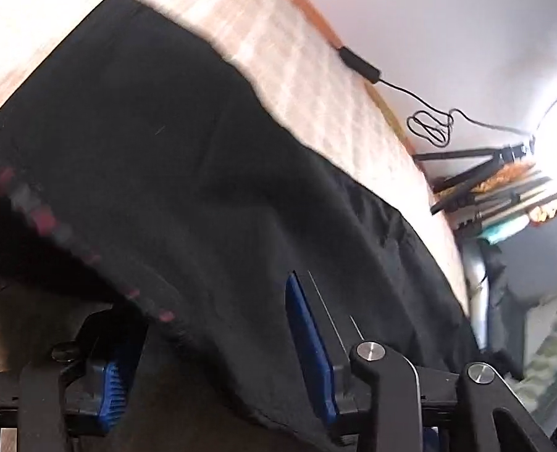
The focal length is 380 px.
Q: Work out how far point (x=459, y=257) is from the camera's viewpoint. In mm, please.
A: 681
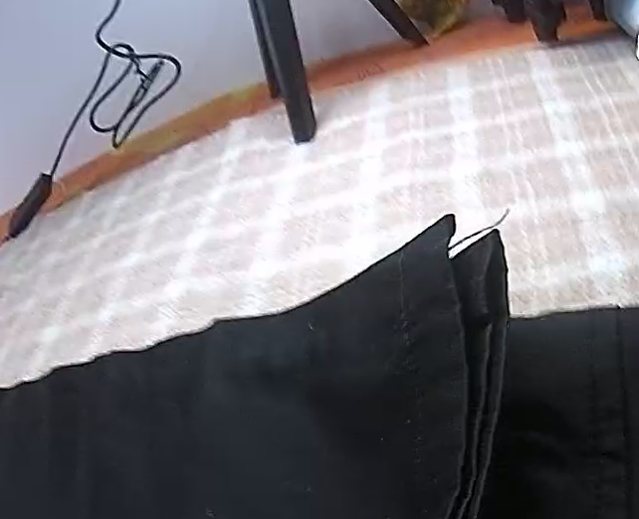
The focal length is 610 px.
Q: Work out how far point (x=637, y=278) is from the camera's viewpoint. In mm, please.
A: 191
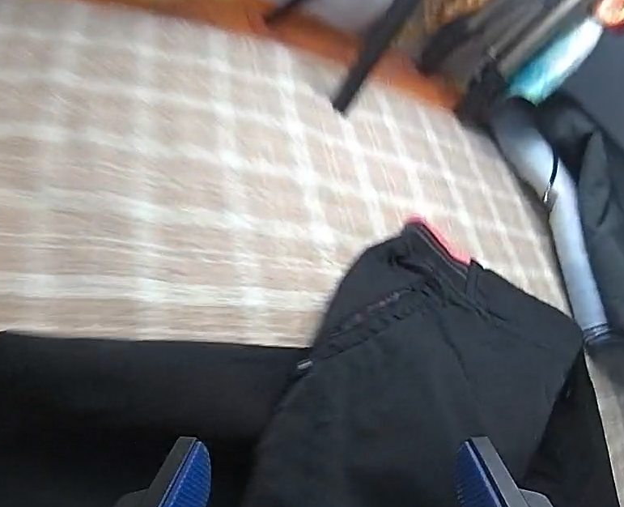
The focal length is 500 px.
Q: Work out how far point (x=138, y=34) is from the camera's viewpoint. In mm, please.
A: 259
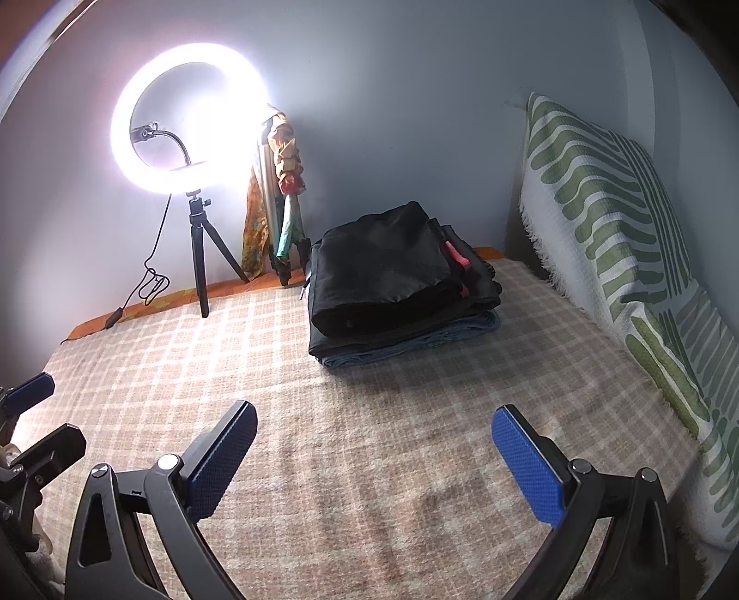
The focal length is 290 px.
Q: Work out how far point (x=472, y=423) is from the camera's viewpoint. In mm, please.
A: 264
